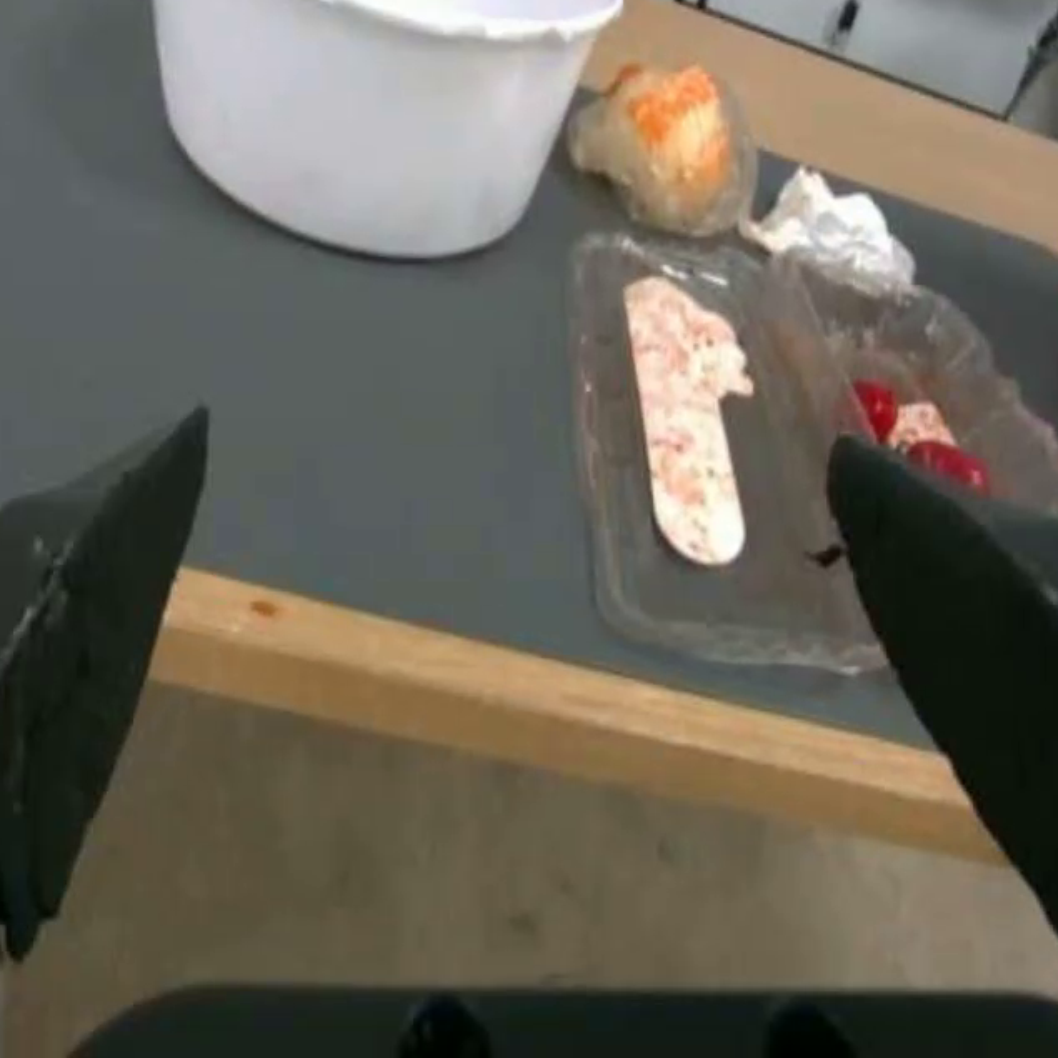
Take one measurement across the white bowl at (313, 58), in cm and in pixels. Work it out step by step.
True size ≈ 18.4 cm
Opposite edges: (159, 58), (585, 58)
Size in the image = 585 - 159 = 426 px
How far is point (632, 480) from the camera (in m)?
0.313
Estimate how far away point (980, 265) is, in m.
0.548
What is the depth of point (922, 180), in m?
0.631
